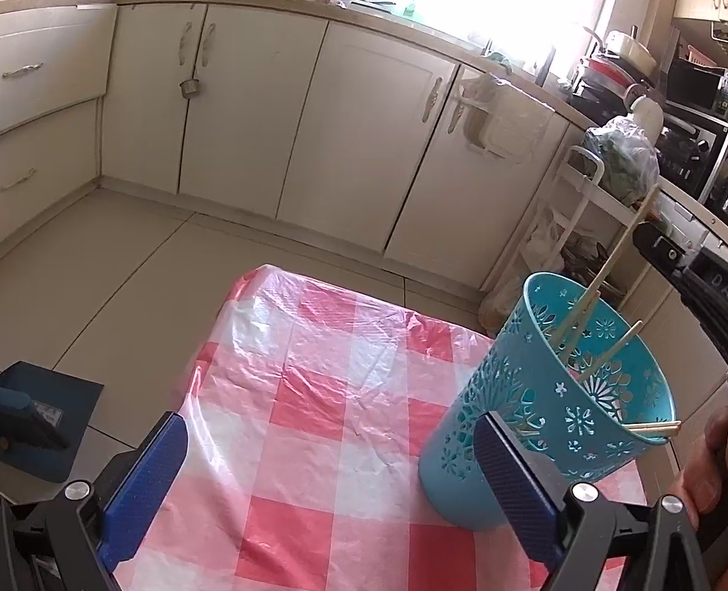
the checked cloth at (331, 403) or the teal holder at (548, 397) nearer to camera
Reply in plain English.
The checked cloth at (331, 403) and the teal holder at (548, 397) differ in depth, and the closer of them is the teal holder.

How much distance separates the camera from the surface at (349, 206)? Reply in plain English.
Seen from the camera, the surface at (349, 206) lies at a depth of 1108 millimeters.

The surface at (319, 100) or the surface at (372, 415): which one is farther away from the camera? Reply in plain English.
In this photo, of the surface at (319, 100) and the surface at (372, 415), the more distant one is the surface at (319, 100).

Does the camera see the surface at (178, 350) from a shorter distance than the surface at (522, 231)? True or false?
True.

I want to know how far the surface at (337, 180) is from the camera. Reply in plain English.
The distance between the lens and the surface at (337, 180) is 1059 millimeters.

